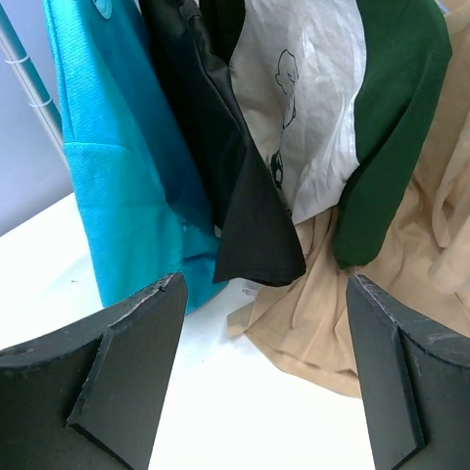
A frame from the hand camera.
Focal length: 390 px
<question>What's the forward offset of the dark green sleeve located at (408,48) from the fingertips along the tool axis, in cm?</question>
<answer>Approx. 22.6 cm.</answer>
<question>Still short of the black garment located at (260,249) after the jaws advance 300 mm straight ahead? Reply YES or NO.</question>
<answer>NO.</answer>
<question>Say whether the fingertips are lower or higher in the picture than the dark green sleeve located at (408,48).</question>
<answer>Lower.</answer>
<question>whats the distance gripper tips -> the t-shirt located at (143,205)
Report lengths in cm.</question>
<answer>Approx. 17.8 cm.</answer>
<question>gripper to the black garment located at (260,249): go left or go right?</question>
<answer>Left.</answer>
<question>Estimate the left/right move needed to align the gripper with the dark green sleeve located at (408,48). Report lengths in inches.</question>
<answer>Right: 4.2 in.</answer>
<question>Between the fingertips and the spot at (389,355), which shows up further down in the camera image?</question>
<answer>The spot at (389,355).</answer>
